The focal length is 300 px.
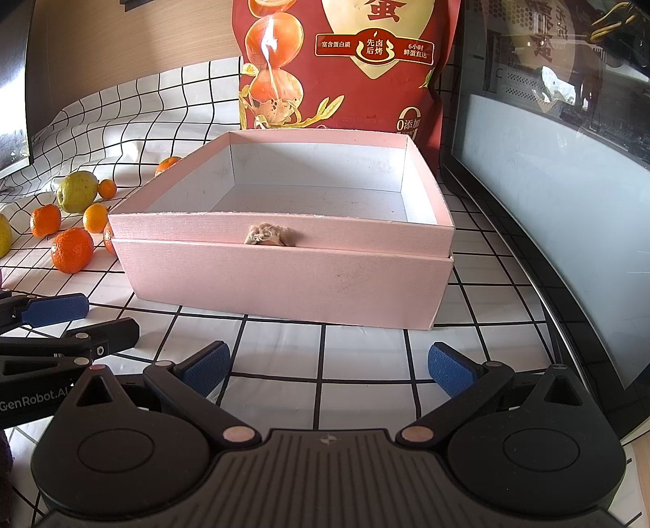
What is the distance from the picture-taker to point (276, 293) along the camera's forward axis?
163 millimetres

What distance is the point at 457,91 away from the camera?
0.28 metres

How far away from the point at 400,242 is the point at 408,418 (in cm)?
8.2

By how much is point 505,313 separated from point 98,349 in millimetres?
240

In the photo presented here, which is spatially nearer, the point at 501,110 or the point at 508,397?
the point at 508,397

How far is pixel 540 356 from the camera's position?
14.6cm

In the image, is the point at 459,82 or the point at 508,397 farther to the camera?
the point at 459,82

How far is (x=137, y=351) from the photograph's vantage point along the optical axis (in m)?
0.15

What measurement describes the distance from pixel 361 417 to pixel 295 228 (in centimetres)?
9.3

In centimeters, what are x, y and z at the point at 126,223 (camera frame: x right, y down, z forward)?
(-11.6, -2.9, 14.5)

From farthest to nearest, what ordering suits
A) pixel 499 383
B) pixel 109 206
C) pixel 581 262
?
pixel 109 206
pixel 581 262
pixel 499 383

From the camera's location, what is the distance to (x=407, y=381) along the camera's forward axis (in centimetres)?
14.1

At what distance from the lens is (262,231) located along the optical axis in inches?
5.51

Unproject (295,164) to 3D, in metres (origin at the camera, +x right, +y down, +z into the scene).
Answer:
(-0.035, -0.115, 0.305)

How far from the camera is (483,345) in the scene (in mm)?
157

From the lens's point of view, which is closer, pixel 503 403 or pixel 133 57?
pixel 503 403

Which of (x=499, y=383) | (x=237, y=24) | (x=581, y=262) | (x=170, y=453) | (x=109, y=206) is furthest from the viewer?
(x=109, y=206)

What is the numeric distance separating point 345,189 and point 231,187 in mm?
126

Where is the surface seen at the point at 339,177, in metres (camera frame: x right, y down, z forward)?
(0.013, -0.101, 0.310)

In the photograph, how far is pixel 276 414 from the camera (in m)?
0.13

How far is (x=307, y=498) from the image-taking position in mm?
39

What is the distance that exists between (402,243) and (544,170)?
12.4 centimetres

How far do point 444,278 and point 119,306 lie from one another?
211mm
